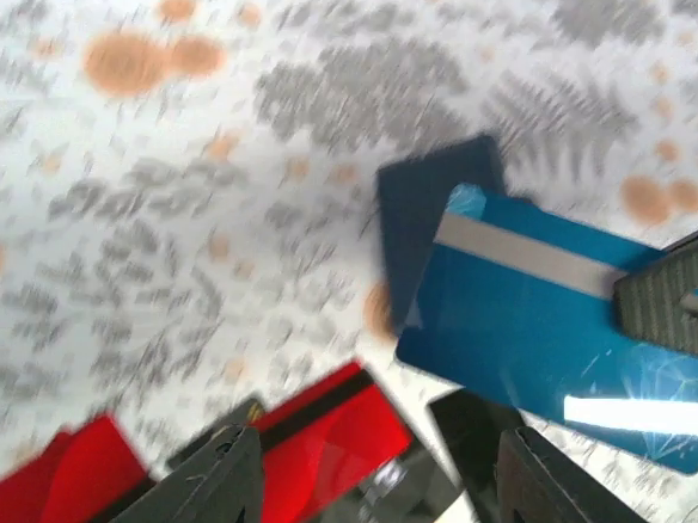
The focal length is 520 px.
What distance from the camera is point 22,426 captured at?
0.24 m

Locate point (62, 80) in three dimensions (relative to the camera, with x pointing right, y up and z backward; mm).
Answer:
(-164, 104, -304)

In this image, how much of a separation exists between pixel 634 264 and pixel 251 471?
0.354ft

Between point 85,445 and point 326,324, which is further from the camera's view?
point 326,324

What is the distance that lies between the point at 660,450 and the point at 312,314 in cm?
18.7

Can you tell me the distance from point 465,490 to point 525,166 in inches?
8.44

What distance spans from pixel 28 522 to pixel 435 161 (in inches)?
10.24

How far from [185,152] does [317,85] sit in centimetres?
9.8

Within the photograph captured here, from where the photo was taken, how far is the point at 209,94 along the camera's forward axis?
32.1 cm

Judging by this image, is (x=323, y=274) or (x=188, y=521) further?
(x=323, y=274)

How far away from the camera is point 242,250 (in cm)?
29.0

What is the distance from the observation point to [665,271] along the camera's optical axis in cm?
12.5

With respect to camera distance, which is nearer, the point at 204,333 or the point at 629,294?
the point at 629,294

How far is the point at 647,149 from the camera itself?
15.19 inches

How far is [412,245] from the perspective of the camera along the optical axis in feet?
0.95

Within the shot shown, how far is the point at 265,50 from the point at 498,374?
0.28 meters

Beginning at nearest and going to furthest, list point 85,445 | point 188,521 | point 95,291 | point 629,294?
point 188,521 → point 629,294 → point 85,445 → point 95,291

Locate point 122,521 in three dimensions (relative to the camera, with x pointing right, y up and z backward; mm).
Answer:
(-27, -31, -62)

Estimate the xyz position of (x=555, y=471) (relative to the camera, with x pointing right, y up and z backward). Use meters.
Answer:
(0.030, -0.030, -0.072)

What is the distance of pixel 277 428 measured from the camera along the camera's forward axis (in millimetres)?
260

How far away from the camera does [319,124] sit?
331 mm

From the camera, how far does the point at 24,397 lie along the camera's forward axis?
244 millimetres

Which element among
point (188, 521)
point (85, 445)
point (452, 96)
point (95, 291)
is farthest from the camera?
point (452, 96)
